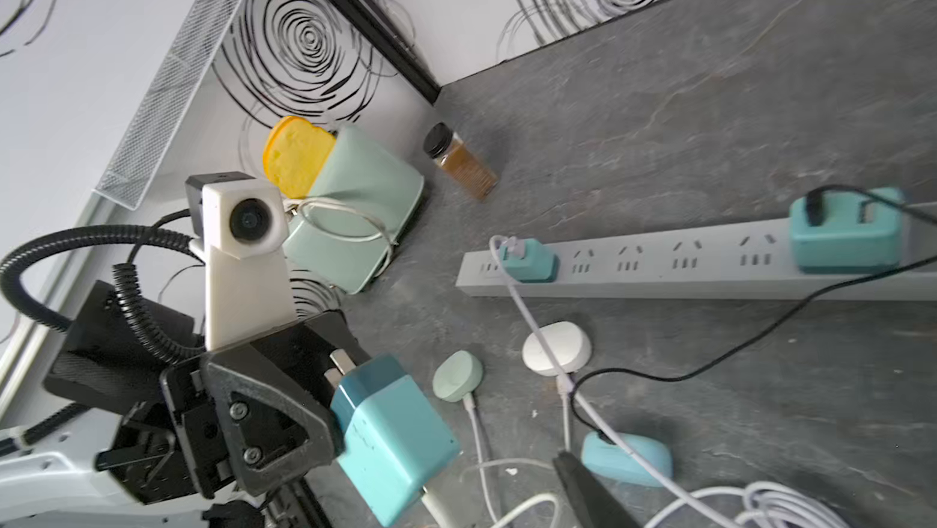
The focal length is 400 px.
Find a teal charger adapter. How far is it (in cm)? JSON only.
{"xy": [847, 234], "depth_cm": 22.6}
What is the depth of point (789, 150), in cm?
32.9
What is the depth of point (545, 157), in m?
0.541
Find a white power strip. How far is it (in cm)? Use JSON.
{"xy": [734, 260], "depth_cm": 30.1}
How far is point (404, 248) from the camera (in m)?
0.652
